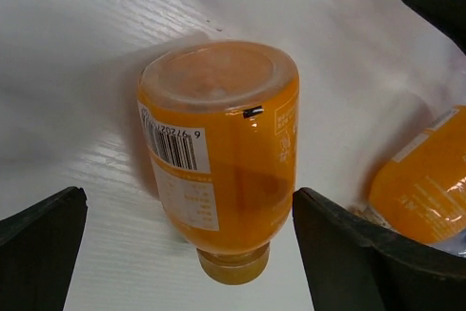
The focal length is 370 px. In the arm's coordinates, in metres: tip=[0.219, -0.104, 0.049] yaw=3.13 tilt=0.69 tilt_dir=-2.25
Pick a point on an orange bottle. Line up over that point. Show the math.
Orange bottle: pixel (445, 178)
Spot straight below the gripper: (189, 193)
Gap right in the image ≈ 0.170 m
Gap up in the image ≈ -0.028 m, ignoring height (the point only appears above the landing spot because of the viewpoint)
Image right, in the arm's axes = (cos(yaw), sin(yaw)) = (cos(3.13), sin(3.13)) = (-1.000, 0.012)
Image up, in the arm's axes = (-sin(yaw), cos(yaw)) = (-0.012, -1.000)
Move = gap right * image right + gap up * image up = 0.170 * (-1.000, 0.012) + (-0.028) * (-0.012, -1.000) = (-0.170, 0.030) m
New position = tip + move = (0.219, -0.104) + (-0.170, 0.030) = (0.049, -0.074) m
Length of the move = sqrt((-0.170)^2 + 0.030^2) = 0.173 m
Already lined up (within 0.02 m)? 0.173 >= 0.02, so no
